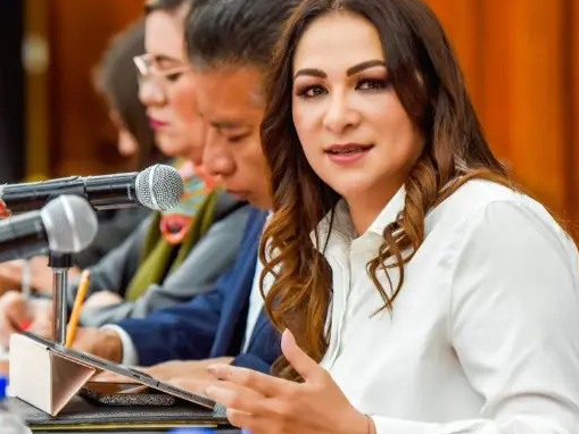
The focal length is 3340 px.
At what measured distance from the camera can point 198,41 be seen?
235 inches

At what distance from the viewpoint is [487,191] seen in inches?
184

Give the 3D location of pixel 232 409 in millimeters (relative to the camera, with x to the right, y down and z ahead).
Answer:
(-69, 233, 4049)

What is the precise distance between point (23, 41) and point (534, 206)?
9.14 meters

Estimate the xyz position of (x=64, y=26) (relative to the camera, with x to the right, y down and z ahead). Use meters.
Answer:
(-0.94, -0.79, 13.91)

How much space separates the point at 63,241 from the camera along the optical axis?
3308mm

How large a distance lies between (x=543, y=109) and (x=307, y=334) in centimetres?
458

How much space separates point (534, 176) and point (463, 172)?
478cm

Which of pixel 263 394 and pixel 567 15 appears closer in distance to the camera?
pixel 263 394

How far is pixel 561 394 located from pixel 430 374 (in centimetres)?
27

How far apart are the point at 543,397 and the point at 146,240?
347 centimetres

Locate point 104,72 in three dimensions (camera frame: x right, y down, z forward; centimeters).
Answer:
(-48, -38, 866)

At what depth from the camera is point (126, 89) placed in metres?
8.48

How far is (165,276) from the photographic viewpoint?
7366mm

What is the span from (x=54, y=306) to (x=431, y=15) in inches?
29.7

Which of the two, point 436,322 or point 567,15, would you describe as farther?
point 567,15

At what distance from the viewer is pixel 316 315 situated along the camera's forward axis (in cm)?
506

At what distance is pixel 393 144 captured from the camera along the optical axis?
480cm

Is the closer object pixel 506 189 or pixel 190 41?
pixel 506 189

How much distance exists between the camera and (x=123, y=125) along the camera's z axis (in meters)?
8.54

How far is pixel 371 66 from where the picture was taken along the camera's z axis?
15.7 ft

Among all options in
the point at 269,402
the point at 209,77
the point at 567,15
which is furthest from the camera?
the point at 567,15

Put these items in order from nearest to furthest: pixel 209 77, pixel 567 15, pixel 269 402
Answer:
pixel 269 402 < pixel 209 77 < pixel 567 15
